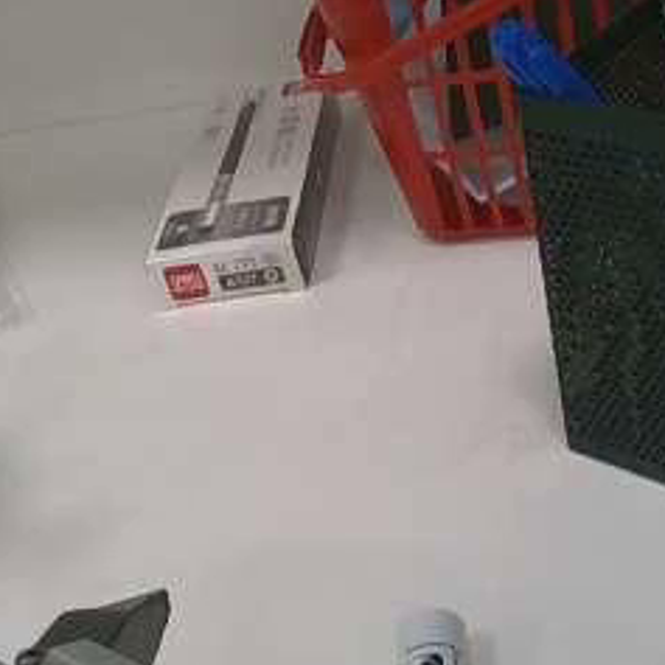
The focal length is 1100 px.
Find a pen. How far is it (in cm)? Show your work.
Location: (430, 660)
Edge pixels: (399, 659), (469, 659)
Span in the image = 469 − 399 = 70 px
Physical span ≈ 1.6 cm
Depth = focal length × physical span / span in the image = 1100 × 1.6 / 70 = 25.1 cm
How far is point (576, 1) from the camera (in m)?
0.322
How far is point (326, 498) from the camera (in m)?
0.317
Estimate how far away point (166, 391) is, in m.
0.375
